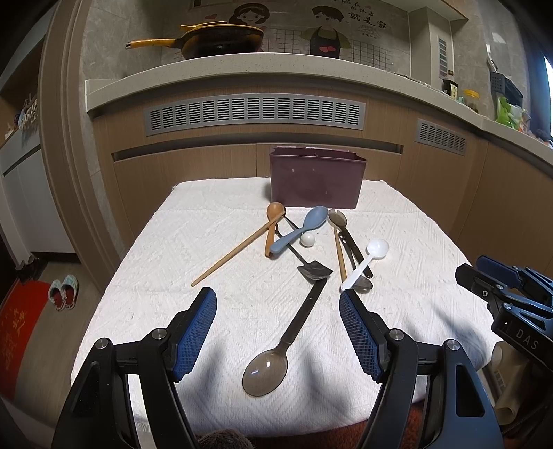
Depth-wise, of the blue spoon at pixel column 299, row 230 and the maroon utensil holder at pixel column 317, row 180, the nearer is the blue spoon.
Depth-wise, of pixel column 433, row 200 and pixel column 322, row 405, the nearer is pixel column 322, row 405.
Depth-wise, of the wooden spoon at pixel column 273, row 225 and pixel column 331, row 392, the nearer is pixel column 331, row 392.
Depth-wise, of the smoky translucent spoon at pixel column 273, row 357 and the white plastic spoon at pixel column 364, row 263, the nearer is the smoky translucent spoon.
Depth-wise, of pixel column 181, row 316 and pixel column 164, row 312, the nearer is pixel column 181, row 316.
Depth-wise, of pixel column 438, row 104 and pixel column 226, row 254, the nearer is pixel column 226, row 254.
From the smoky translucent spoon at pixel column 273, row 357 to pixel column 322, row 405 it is 0.064 m.
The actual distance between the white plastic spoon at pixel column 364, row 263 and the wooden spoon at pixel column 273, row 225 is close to 0.159 m.
